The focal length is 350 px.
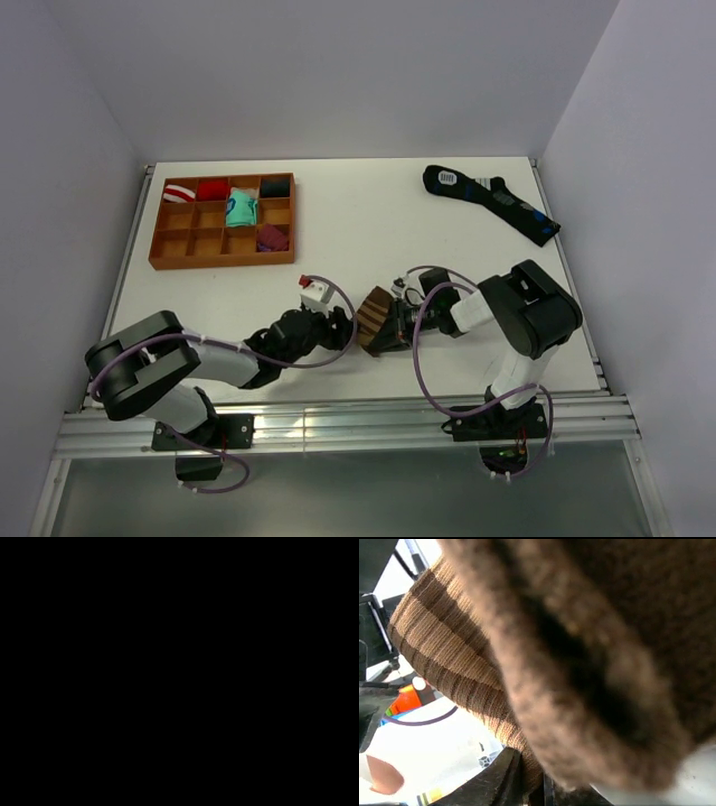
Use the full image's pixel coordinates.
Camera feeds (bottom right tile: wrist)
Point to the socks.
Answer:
(639, 604)

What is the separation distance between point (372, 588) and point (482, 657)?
88 mm

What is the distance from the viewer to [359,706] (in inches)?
5.60

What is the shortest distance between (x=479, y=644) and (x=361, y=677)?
0.302 ft

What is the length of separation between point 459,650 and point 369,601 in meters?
0.354

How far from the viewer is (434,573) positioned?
5.38 inches

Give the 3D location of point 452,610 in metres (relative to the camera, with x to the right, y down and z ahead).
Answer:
(-0.033, -0.024, 0.137)

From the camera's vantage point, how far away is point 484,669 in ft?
0.446

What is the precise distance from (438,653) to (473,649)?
13 millimetres

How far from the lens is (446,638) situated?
0.452ft

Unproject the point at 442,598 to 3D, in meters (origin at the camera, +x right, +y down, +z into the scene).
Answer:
(-0.036, -0.028, 0.136)

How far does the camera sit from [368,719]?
0.165m

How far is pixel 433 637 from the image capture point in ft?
0.453

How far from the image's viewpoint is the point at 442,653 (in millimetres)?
137

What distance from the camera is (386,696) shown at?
12.6cm
